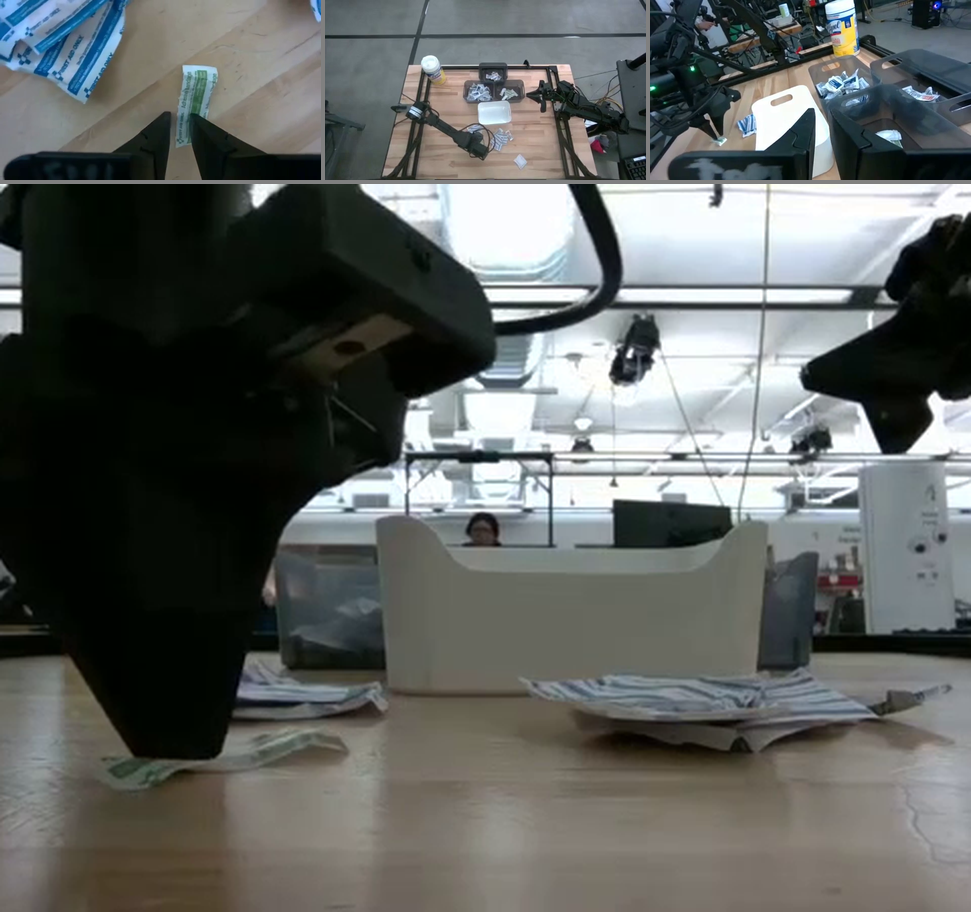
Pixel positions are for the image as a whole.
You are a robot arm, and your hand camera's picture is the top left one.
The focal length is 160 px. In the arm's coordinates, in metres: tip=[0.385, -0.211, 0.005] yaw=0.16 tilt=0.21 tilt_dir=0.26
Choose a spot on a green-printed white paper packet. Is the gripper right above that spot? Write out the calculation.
Green-printed white paper packet: at (195, 98)
Going straight down, the gripper lands at: (176, 119)
Offset right in the picture ≈ 0.009 m
Offset up in the picture ≈ 0.018 m
Picture right, in the arm's axes = (cos(yaw), sin(yaw)) = (cos(0.16), sin(0.16)) = (0.987, 0.159)
Picture up, in the arm's axes = (-sin(yaw), cos(yaw)) = (-0.159, 0.987)
Move = offset right · picture right + offset up · picture up = 0.009 · (0.987, 0.159) + 0.018 · (-0.159, 0.987) = (0.006, 0.019) m
Goal = tip + move = (0.385, -0.211) + (0.006, 0.019) = (0.391, -0.192) m
Distance to move = √(0.006² + 0.019²) = 0.01992 m
Lined up (within 0.02 m)? 0.01992 < 0.02, so yes
